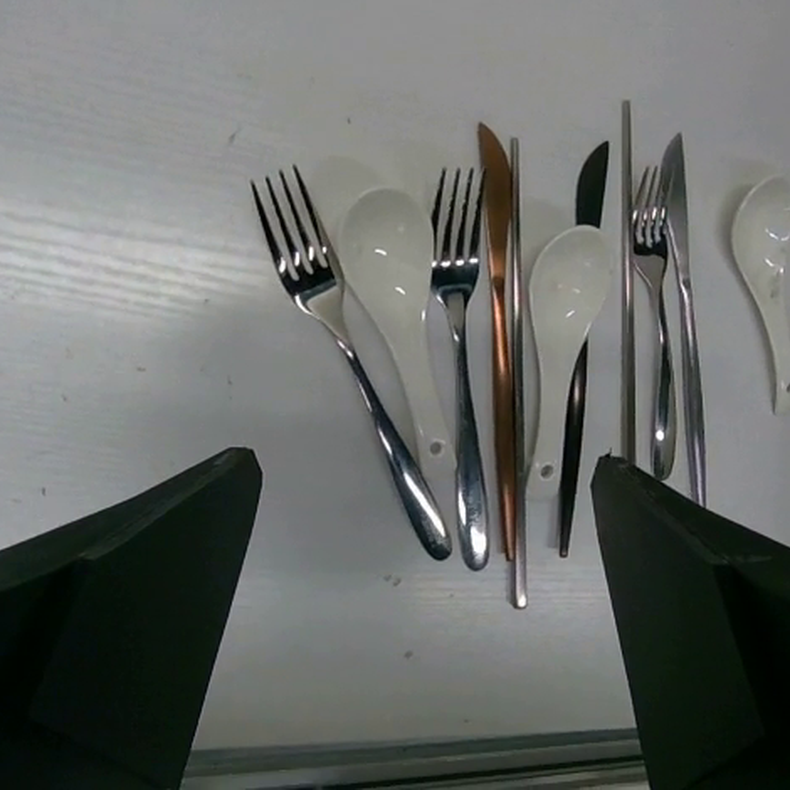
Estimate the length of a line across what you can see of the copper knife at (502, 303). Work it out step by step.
Actual span ≈ 19.9 cm
Edges: (493, 133), (515, 542)
Span in the image = sqrt((515 - 493)^2 + (542 - 133)^2) = 410 px
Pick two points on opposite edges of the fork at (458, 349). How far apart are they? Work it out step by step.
Actual span ≈ 17.9 cm
Edges: (456, 170), (461, 545)
Span in the image = sqrt((461 - 456)^2 + (545 - 170)^2) = 375 px
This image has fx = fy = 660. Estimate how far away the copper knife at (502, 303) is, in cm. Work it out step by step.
Depth = focal length * actual span / span in the image = 660 * 19.9 / 410 = 32.0 cm
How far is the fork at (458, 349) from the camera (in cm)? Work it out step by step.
Depth = focal length * actual span / span in the image = 660 * 17.9 / 375 = 31.5 cm
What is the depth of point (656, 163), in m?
0.340
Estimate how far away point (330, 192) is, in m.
0.288
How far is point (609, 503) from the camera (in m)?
0.133
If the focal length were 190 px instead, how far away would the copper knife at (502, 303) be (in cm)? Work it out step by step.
Depth = focal length * actual span / span in the image = 190 * 19.9 / 410 = 9.2 cm
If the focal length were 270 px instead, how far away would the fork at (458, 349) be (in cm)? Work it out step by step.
Depth = focal length * actual span / span in the image = 270 * 17.9 / 375 = 12.9 cm
